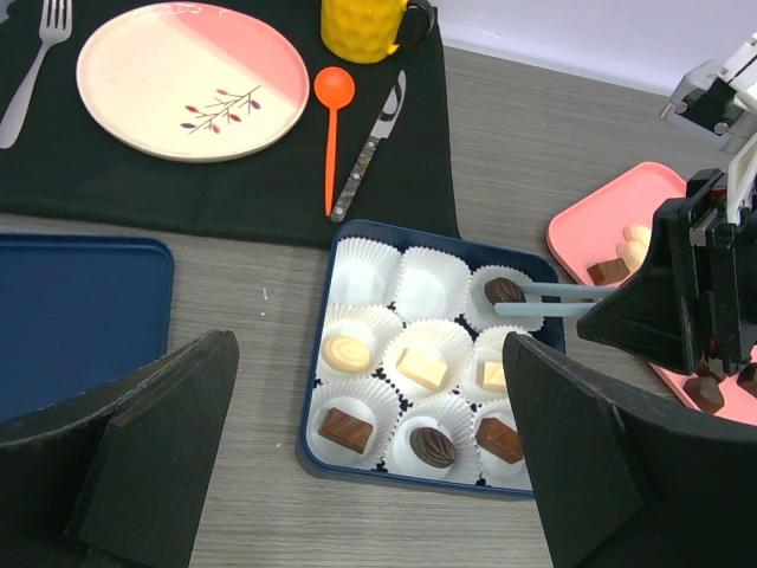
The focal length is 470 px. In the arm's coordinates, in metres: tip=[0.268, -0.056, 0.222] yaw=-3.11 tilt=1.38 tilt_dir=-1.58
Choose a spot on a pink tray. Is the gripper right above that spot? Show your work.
Pink tray: at (584, 236)
Spot straight below the gripper: (315, 447)
Gap right in the image ≈ 0.260 m
Gap up in the image ≈ 0.213 m
Image right, in the arm's axes = (cos(yaw), sin(yaw)) = (cos(-3.11), sin(-3.11)) = (-1.000, -0.032)
Image up, in the arm's axes = (-sin(yaw), cos(yaw)) = (0.032, -1.000)
Move = gap right · image right + gap up · image up = 0.260 · (-1.000, -0.032) + 0.213 · (0.032, -1.000) = (-0.253, -0.221) m
New position = tip + move = (0.268, -0.056) + (-0.253, -0.221) = (0.015, -0.277) m
Length of the move = √((-0.253)² + (-0.221)²) = 0.336 m
Lined up (within 0.02 m)? 0.336 ≥ 0.02, so no
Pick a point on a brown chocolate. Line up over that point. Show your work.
Brown chocolate: at (498, 438)
Spot straight below the gripper: (315, 447)
Gap right in the image ≈ 0.135 m
Gap up in the image ≈ 0.009 m
Image right, in the arm's axes = (cos(yaw), sin(yaw)) = (cos(-3.11), sin(-3.11)) = (-1.000, -0.032)
Image up, in the arm's axes = (-sin(yaw), cos(yaw)) = (0.032, -1.000)
Move = gap right · image right + gap up · image up = 0.135 · (-1.000, -0.032) + 0.009 · (0.032, -1.000) = (-0.135, -0.013) m
New position = tip + move = (0.268, -0.056) + (-0.135, -0.013) = (0.133, -0.069) m
Length of the move = √((-0.135)² + (-0.013)²) = 0.136 m
Already lined up (within 0.02 m)? 0.136 ≥ 0.02, so no
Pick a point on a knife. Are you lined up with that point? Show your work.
Knife: at (382, 129)
Spot straight below the gripper: (315, 447)
Gap right in the image ≈ 0.049 m
Gap up in the image ≈ 0.308 m
Image right, in the arm's axes = (cos(yaw), sin(yaw)) = (cos(-3.11), sin(-3.11)) = (-1.000, -0.032)
Image up, in the arm's axes = (-sin(yaw), cos(yaw)) = (0.032, -1.000)
Move = gap right · image right + gap up · image up = 0.049 · (-1.000, -0.032) + 0.308 · (0.032, -1.000) = (-0.039, -0.310) m
New position = tip + move = (0.268, -0.056) + (-0.039, -0.310) = (0.229, -0.366) m
Length of the move = √((-0.039)² + (-0.310)²) = 0.312 m
Lined up (within 0.02 m)? 0.312 ≥ 0.02, so no
